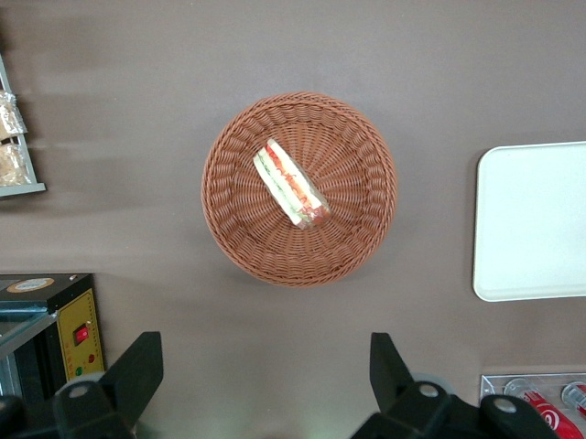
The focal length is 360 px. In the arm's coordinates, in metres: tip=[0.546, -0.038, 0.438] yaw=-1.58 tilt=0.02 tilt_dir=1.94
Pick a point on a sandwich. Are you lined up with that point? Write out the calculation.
Sandwich: at (291, 184)
Where the gripper would land: (291, 210)
Error right in the picture ≈ 0.004 m
Error up in the picture ≈ 0.050 m
Picture right, in the arm's axes = (cos(yaw), sin(yaw)) = (cos(-1.58), sin(-1.58)) = (-0.009, -1.000)
Picture up, in the arm's axes = (-sin(yaw), cos(yaw)) = (1.000, -0.009)
Move = error right × picture right + error up × picture up = 0.004 × (-0.009, -1.000) + 0.050 × (1.000, -0.009) = (0.050, -0.004) m
Target = tip + move = (0.546, -0.038) + (0.050, -0.004) = (0.596, -0.042) m
Length of the move = √(0.050² + (-0.004)²) = 0.050 m
Lined up (within 0.02 m)? 0.050 ≥ 0.02, so no
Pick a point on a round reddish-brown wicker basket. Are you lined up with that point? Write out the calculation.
Round reddish-brown wicker basket: at (230, 219)
Where the gripper would land: (291, 210)
Error right in the picture ≈ -0.098 m
Error up in the picture ≈ -0.012 m
Picture right, in the arm's axes = (cos(yaw), sin(yaw)) = (cos(-1.58), sin(-1.58)) = (-0.009, -1.000)
Picture up, in the arm's axes = (-sin(yaw), cos(yaw)) = (1.000, -0.009)
Move = error right × picture right + error up × picture up = -0.098 × (-0.009, -1.000) + (-0.012) × (1.000, -0.009) = (-0.011, 0.098) m
Target = tip + move = (0.546, -0.038) + (-0.011, 0.098) = (0.535, 0.060) m
Length of the move = √((-0.011)² + 0.098²) = 0.099 m
Lined up (within 0.02 m)? 0.099 ≥ 0.02, so no
